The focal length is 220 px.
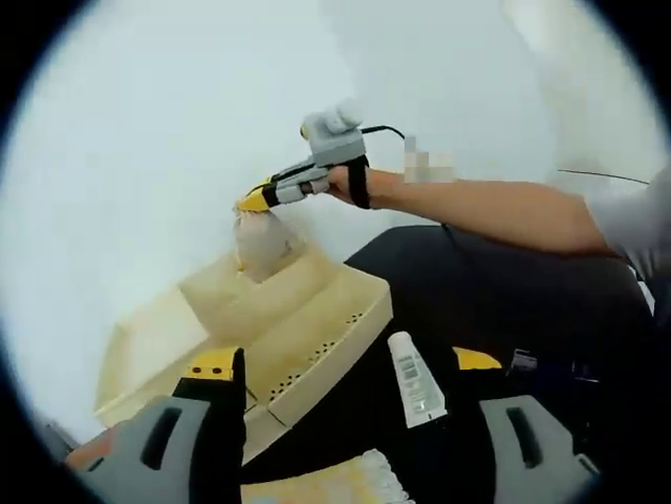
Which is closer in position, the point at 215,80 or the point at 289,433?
the point at 289,433

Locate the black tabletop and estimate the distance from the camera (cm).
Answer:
(494,293), 27.6 cm

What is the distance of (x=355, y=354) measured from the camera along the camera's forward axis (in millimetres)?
251

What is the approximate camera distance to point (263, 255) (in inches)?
12.21

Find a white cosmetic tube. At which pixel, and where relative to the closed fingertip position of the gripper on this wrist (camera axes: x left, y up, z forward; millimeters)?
(416, 378), offset (-82, -80, 67)

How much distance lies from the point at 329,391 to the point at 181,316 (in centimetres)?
17.9

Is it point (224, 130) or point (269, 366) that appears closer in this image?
point (269, 366)

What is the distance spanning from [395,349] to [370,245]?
0.392 metres

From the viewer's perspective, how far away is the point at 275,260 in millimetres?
323

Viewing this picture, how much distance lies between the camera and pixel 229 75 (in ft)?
0.926

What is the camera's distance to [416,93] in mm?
466

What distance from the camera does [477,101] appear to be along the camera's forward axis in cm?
37.6

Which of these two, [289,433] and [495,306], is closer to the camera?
[289,433]

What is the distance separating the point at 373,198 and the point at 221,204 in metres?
0.240

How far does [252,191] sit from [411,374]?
0.969 feet

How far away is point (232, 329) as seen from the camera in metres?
0.247

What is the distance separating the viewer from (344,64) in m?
0.507

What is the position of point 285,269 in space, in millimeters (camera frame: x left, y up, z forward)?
(79, -26, 322)

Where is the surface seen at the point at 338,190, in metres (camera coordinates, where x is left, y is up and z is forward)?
(0.001, 0.076, 0.271)
